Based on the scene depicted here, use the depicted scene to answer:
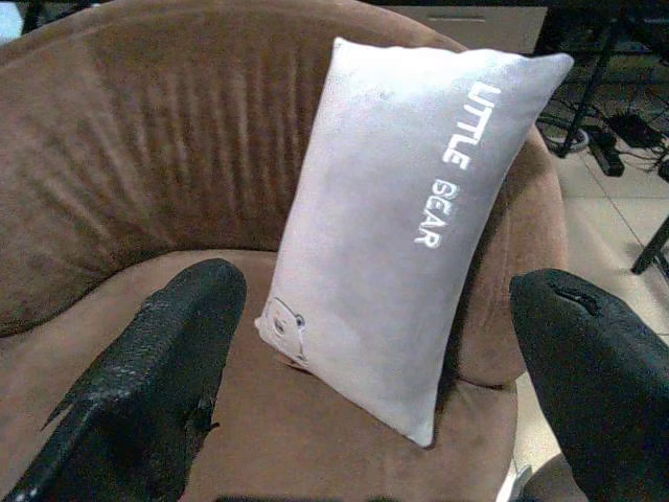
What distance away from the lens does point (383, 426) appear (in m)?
0.506

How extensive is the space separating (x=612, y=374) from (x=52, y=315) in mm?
701

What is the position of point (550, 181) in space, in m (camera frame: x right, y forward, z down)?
(0.236, 0.468, -0.076)

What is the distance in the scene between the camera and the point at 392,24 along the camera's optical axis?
57.3cm

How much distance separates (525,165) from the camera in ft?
1.537

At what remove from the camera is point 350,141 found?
1.460 ft

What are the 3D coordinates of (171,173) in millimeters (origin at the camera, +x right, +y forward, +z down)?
(-242, 618, -112)

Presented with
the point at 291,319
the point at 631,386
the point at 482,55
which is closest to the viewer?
the point at 631,386

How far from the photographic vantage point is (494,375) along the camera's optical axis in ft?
1.719

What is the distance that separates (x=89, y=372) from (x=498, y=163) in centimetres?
40.6

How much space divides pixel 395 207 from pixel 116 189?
0.421m

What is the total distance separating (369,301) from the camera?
0.448 meters

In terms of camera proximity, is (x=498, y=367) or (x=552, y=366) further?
(x=498, y=367)

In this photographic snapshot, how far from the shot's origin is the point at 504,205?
1.537ft

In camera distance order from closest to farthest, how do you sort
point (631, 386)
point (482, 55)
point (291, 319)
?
point (631, 386) < point (482, 55) < point (291, 319)

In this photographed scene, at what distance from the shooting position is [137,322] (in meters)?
0.072

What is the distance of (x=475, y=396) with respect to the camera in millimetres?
544

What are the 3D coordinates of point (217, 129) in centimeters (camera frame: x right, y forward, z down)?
(-16.8, 59.6, -17.0)

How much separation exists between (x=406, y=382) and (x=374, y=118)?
0.282 metres

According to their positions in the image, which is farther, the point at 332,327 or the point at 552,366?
the point at 332,327

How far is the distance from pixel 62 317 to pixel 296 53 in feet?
1.617

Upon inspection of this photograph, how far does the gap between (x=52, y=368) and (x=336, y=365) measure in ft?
1.207

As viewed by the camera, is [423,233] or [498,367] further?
[498,367]
